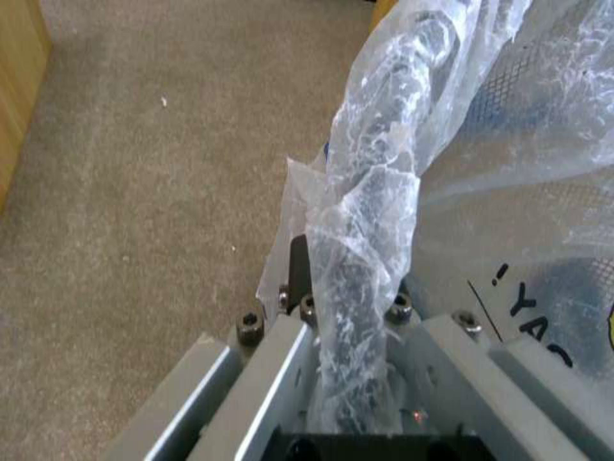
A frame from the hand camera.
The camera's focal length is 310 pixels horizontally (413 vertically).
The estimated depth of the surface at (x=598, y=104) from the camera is 16.4 centimeters.
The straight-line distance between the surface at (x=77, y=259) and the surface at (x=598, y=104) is 48.3 centimeters.
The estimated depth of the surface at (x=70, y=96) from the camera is 47.6 centimeters.
